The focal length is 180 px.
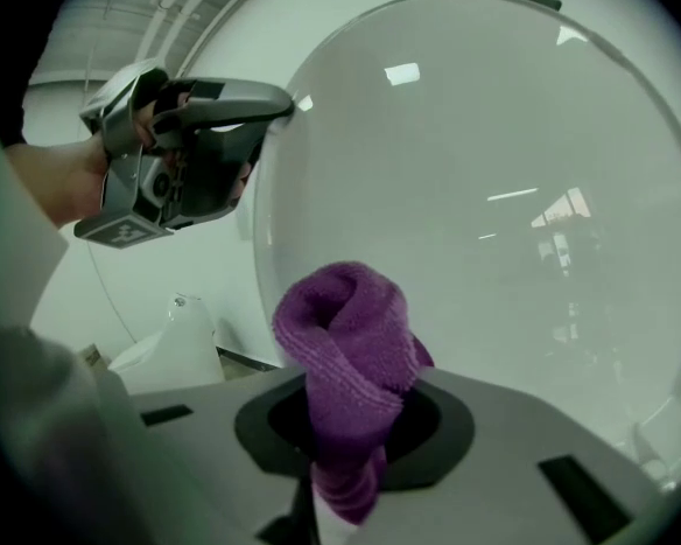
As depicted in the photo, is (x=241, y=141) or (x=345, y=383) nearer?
(x=345, y=383)

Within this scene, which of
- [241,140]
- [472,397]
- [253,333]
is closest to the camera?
[472,397]

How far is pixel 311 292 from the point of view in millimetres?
78

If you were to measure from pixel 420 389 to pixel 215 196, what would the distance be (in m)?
0.20

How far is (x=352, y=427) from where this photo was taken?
60mm

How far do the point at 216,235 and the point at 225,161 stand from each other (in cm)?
85.0

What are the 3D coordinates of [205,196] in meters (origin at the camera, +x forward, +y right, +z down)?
(0.131, -0.122, -0.067)

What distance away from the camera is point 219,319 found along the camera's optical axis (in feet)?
3.42

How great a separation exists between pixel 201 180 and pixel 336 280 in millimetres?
152

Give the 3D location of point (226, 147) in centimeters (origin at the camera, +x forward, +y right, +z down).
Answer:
(11.8, -9.9, -10.6)

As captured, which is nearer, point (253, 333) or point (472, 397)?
point (472, 397)

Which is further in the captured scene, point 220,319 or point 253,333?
point 220,319

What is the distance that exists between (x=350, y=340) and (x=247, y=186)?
72.7 centimetres

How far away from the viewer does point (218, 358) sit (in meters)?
0.78

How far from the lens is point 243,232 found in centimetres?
67.2

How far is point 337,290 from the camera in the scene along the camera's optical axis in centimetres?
7.9

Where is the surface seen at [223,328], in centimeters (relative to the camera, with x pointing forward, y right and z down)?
(106.6, -80.6, 38.1)

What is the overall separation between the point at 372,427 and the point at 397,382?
2.3 cm

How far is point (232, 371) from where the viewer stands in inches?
39.98

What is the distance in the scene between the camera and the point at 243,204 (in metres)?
0.63

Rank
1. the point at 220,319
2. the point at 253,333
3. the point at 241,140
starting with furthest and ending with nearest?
the point at 220,319
the point at 253,333
the point at 241,140

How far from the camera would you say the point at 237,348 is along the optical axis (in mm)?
1060
